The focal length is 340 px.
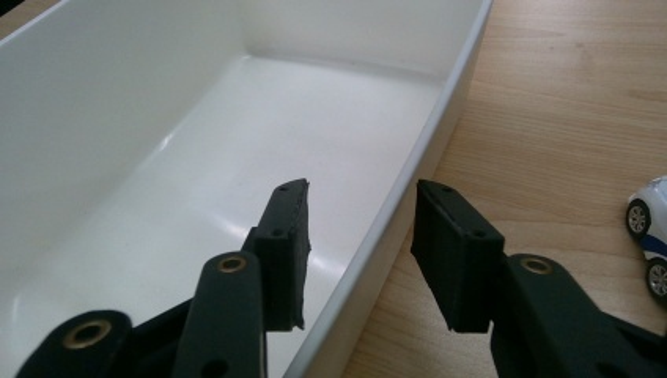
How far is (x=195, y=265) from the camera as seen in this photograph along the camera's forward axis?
0.596 feet

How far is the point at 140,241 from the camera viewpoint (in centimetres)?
19.6

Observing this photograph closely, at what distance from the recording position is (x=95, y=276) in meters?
0.19

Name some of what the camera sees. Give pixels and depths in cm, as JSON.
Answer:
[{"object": "small white toy car", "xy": [650, 237], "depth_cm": 13.7}, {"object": "white plastic bin", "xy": [195, 158], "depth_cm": 22.6}]

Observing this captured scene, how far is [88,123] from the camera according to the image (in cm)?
19.8

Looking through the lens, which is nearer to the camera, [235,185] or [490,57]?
[235,185]

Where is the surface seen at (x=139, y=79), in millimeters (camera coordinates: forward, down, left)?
(216, -69, 123)

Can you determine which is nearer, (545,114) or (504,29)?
(545,114)

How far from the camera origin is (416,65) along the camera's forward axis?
22.8cm

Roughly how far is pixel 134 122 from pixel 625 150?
0.928 feet

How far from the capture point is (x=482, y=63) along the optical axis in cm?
22.9

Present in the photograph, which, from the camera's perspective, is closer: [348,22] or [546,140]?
[546,140]

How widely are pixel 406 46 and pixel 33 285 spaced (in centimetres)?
26.2

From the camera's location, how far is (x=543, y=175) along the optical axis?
0.17 m

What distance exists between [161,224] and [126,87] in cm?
8.9

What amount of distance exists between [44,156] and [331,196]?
0.516ft

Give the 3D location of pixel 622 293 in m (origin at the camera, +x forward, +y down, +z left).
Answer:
(0.138, 0.043, -0.117)

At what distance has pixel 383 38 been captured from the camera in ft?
0.74
